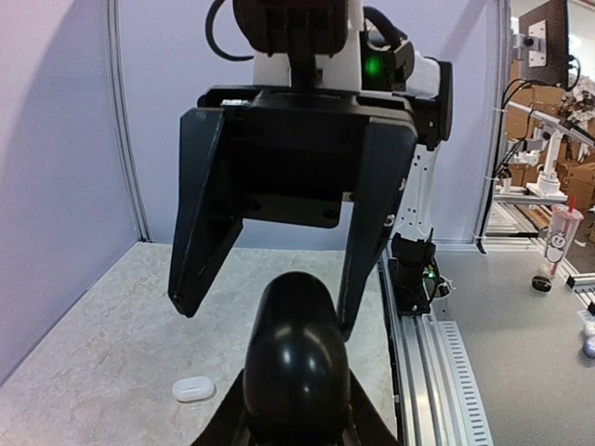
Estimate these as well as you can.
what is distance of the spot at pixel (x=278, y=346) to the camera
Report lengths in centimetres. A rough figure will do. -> 7
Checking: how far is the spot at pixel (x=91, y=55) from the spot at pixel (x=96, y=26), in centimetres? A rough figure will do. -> 9
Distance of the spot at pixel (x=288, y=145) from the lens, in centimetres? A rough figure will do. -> 13
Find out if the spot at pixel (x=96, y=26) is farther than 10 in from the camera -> yep
